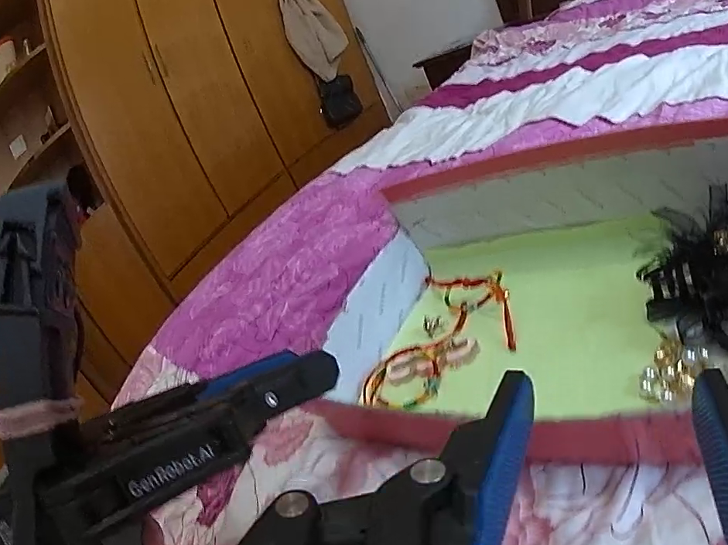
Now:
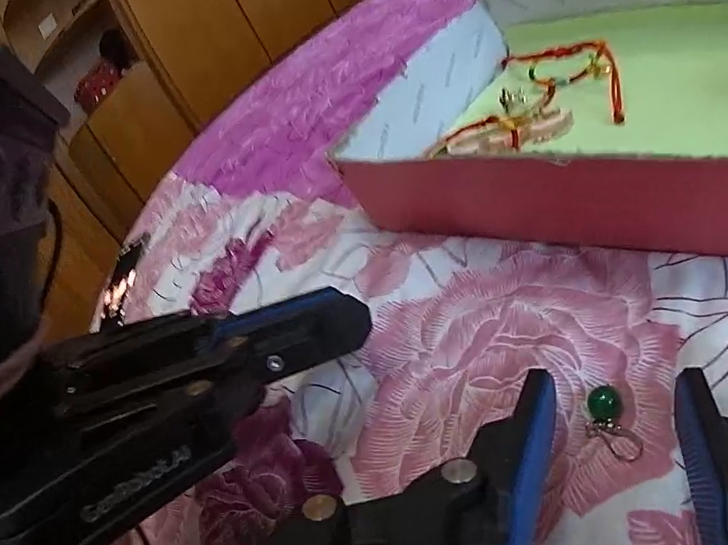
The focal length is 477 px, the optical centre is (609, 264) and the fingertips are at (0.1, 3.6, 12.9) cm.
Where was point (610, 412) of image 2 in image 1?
out of view
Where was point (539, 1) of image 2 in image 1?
[449, 229]
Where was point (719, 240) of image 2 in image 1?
[580, 452]
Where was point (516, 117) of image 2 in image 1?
[436, 344]
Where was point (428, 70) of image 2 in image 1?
[364, 302]
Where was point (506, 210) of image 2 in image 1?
[428, 439]
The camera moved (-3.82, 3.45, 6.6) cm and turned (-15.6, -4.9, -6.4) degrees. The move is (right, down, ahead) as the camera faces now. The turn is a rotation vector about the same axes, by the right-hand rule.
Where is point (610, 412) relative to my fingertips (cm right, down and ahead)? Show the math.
In image 1: out of view, so can't triangulate
Estimated depth ≈ 12.7 cm
Right of the camera ≈ 0.0 cm
Down from the camera ≈ 4.1 cm
From the fingertips = (right, down, depth) - fingertips = (0.0, 4.1, 12.7) - (0.1, 3.6, 12.9) = (-0.1, 0.5, -0.2) cm
Between the fingers? yes
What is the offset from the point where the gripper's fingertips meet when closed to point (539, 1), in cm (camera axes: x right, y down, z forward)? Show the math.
In image 1: (449, 229)
Lens distortion: too large to triangulate
Estimated depth ≈ 25.7 cm
Right of the camera ≈ -4.3 cm
Down from the camera ≈ -16.1 cm
From the fingertips = (right, down, depth) - fingertips = (-4.3, -16.1, 25.7) - (0.1, 3.6, 12.9) = (-4.4, -19.7, 12.8) cm
Between the fingers? no
